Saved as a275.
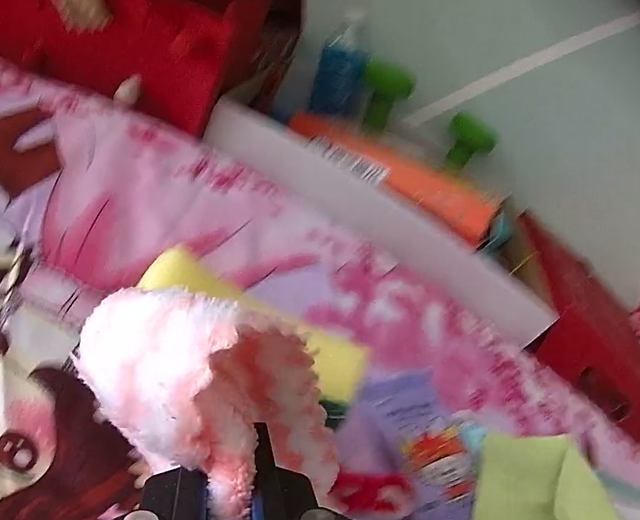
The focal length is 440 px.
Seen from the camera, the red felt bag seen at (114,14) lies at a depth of 0.319 metres.
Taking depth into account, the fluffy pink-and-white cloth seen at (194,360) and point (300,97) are 0.638 metres apart.
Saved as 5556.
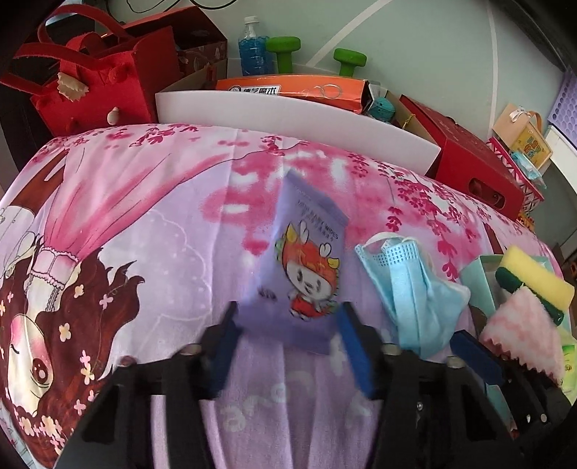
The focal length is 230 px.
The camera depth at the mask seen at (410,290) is 0.119 metres.
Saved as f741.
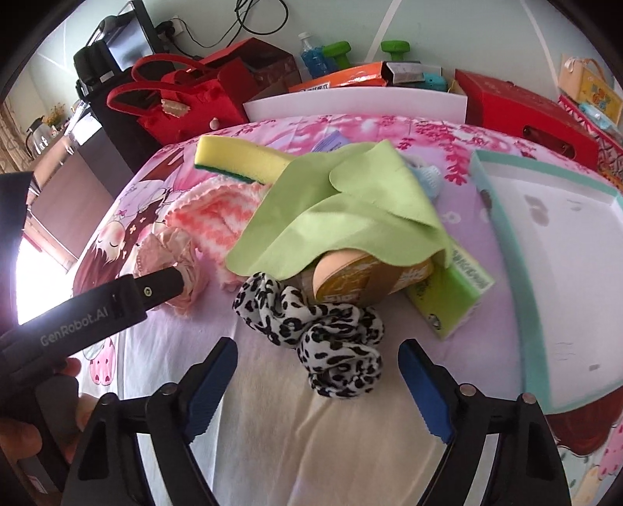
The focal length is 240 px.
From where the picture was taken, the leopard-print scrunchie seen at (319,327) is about 0.094 metres away.
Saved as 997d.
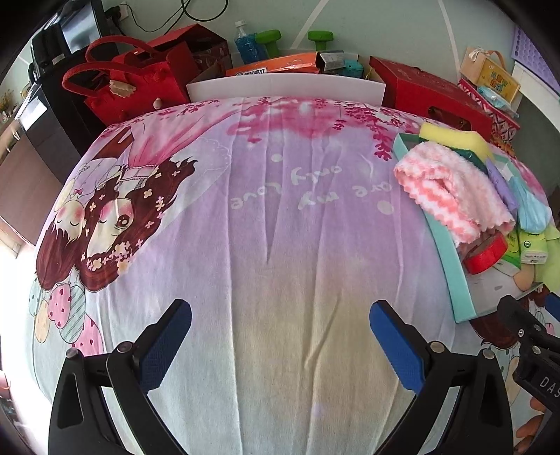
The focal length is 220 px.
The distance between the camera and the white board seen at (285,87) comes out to 0.337 metres.
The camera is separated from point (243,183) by 0.220 metres.
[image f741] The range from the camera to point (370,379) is 0.093 metres.
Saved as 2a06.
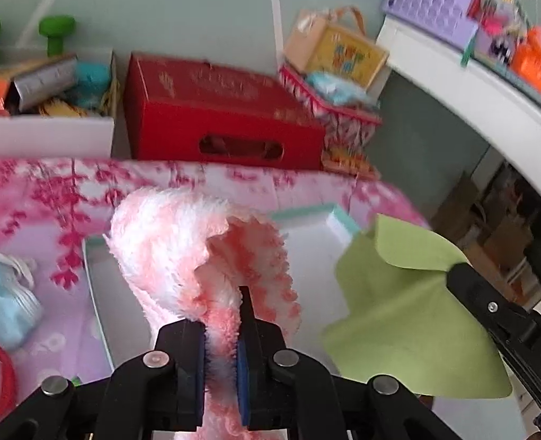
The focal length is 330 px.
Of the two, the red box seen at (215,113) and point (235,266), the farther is the red box seen at (215,113).
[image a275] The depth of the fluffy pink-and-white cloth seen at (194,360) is 0.086 metres.
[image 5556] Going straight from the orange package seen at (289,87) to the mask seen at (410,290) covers 0.275 metres.
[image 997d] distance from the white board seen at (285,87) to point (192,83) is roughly 0.201 metres
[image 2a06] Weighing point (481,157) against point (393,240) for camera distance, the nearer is point (393,240).
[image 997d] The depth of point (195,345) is 0.143 metres.
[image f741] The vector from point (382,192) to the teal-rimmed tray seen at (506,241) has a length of 0.103 metres.
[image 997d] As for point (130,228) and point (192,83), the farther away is point (192,83).
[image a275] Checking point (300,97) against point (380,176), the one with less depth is point (380,176).
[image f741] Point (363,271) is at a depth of 0.080 metres.
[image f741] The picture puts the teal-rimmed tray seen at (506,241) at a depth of 0.135 metres.
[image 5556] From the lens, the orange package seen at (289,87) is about 0.253 metres away.
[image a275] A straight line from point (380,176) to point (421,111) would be 0.289 metres long.
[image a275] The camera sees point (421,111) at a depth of 0.658 metres.
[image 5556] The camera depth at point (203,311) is 0.114 metres.
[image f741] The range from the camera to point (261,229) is 0.160 metres.
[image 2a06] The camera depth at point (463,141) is 1.330 metres.
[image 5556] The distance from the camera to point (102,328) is 0.091 metres.
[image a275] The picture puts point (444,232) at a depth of 0.410 metres.
